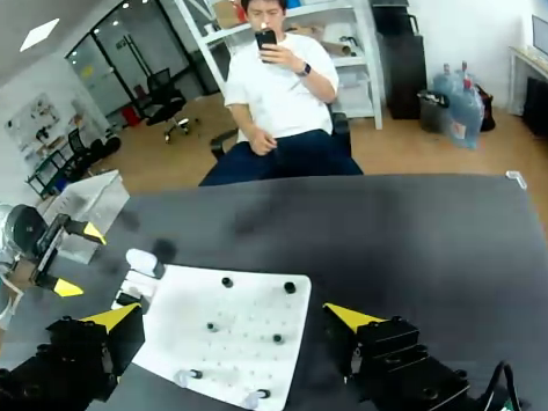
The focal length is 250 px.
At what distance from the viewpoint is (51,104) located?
105.61 inches

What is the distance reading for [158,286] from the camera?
317 millimetres

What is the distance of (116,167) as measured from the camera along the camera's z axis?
2876 millimetres

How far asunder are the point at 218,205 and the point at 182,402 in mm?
316

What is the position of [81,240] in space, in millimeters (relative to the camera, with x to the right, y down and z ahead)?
(-408, 69, 404)

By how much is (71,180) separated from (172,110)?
199.8cm

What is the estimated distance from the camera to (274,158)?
36.80 inches

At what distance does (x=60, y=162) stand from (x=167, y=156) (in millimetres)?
2374

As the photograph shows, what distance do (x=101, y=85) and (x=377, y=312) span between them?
16.688 feet

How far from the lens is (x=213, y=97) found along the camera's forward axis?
352.3cm

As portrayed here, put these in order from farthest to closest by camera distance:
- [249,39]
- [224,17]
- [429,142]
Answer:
[249,39], [429,142], [224,17]

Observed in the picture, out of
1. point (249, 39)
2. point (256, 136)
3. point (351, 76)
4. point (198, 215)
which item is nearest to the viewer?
point (198, 215)

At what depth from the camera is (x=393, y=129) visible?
169.1 centimetres

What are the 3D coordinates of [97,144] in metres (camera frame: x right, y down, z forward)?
(-2.910, -1.116, 3.276)

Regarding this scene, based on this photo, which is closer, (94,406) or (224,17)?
(94,406)

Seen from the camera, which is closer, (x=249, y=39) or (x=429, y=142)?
(x=429, y=142)

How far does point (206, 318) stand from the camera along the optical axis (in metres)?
0.265

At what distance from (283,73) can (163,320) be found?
995 millimetres

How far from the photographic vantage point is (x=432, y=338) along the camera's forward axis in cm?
18.5

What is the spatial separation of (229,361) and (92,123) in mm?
5092

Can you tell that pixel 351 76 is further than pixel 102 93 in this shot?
No

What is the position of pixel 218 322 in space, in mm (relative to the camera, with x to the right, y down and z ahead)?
(-62, 137, 259)

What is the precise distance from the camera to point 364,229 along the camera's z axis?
30.4 centimetres
